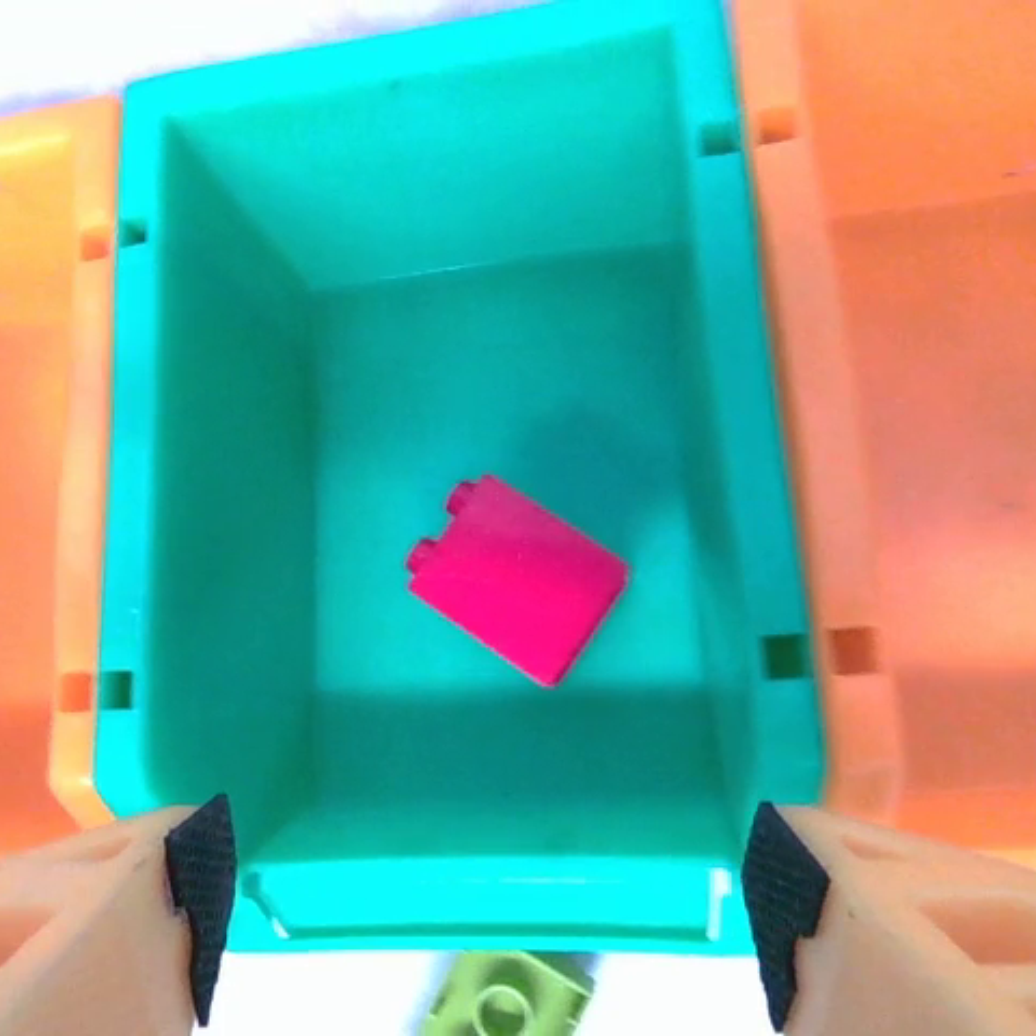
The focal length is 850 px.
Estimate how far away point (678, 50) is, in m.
0.156
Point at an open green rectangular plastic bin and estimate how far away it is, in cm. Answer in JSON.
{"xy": [223, 475], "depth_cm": 18.4}
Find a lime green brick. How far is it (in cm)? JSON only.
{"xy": [503, 998], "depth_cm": 19.2}
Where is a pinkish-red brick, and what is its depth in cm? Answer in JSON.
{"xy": [516, 577], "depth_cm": 17.8}
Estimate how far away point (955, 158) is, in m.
0.201
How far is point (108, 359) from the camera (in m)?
0.165
